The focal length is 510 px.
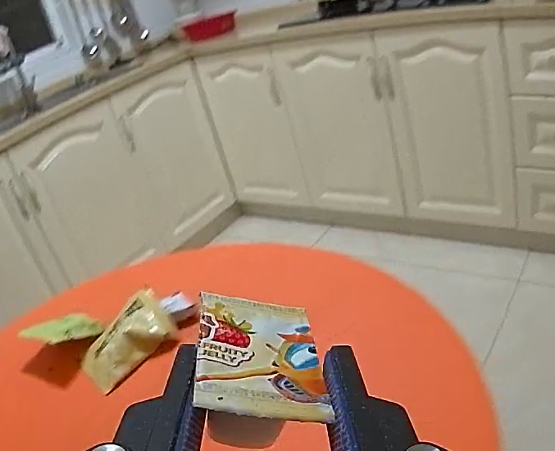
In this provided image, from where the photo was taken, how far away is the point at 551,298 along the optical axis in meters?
1.234

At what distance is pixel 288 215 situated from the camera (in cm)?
194.0

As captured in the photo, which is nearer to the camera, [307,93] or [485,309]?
[485,309]

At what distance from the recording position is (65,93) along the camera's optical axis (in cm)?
167.2

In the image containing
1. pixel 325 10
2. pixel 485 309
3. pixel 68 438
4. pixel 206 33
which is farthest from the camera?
pixel 206 33

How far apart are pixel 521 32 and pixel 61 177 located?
136.9cm

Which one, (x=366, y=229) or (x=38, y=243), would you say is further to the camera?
(x=366, y=229)

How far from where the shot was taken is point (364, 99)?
1500mm

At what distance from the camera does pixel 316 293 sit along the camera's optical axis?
1.449ft

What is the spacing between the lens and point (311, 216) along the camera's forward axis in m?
1.876

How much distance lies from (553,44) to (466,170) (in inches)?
18.57

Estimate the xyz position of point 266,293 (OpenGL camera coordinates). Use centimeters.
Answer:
(-1.0, -6.2, -45.7)

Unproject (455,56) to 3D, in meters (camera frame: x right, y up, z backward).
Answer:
(0.484, 0.457, -1.260)

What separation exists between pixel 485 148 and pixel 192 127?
105.0cm

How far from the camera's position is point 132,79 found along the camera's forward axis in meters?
1.612

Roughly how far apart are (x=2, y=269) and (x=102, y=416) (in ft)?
3.805

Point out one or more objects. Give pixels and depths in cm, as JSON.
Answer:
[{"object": "yellow packet", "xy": [131, 338], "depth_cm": 41.7}, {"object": "green packet", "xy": [59, 330], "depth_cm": 45.0}]

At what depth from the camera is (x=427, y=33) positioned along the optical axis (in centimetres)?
126.9
